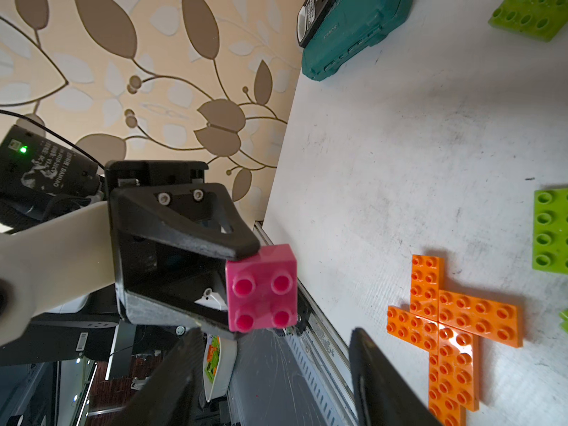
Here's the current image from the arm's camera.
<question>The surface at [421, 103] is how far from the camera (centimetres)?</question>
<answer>32.0</answer>
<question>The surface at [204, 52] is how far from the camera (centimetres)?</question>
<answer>63.3</answer>
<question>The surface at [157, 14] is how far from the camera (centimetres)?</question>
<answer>56.5</answer>
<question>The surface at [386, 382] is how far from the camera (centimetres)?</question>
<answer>7.2</answer>
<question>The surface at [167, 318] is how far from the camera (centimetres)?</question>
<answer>13.7</answer>
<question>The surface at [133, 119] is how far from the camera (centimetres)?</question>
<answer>61.8</answer>
